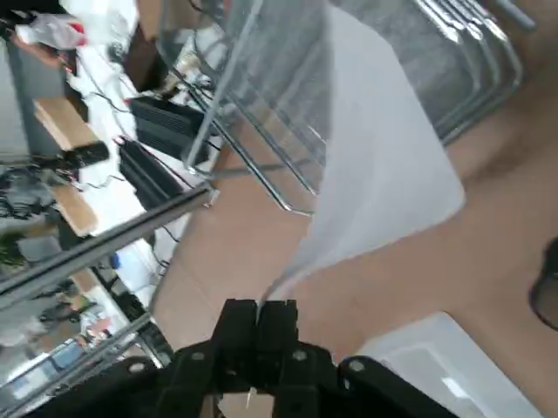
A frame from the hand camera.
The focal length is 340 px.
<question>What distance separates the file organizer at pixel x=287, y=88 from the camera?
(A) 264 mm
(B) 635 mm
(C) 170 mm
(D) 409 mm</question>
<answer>(D)</answer>
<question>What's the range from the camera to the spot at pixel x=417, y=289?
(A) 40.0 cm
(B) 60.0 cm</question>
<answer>(B)</answer>
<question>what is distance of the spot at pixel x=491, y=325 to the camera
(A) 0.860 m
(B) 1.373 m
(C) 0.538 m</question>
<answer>(C)</answer>
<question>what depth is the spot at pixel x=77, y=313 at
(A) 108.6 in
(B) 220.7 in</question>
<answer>(A)</answer>
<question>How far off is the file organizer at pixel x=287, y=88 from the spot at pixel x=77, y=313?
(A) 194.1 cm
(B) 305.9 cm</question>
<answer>(B)</answer>
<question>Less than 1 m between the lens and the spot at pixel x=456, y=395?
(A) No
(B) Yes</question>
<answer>(B)</answer>
